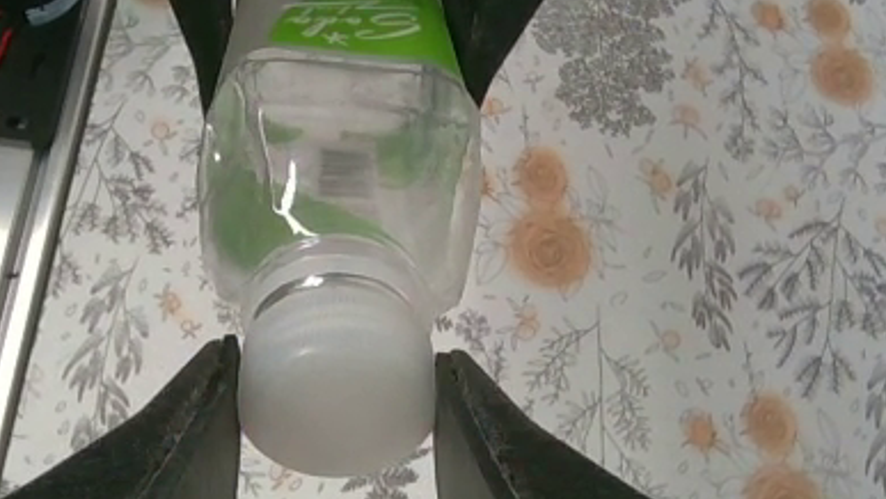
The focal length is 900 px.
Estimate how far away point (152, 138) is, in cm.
48.3
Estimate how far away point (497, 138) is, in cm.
50.1
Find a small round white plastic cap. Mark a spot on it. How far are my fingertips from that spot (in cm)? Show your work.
Where the fingertips would meet: pixel (339, 368), depth ≈ 14.9 cm
Small round white plastic cap: pixel (337, 387), depth ≈ 14.3 cm
Ahead = object depth - fingertip depth = 14.3 - 14.9 = -0.6 cm
Right of the fingertips ≈ 0.0 cm
Down from the fingertips ≈ 0.2 cm
Total distance = √(ahead² + right² + down²) = √((-0.6)² + 0.0² + 0.2²) = 0.6 cm
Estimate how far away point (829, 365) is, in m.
0.47
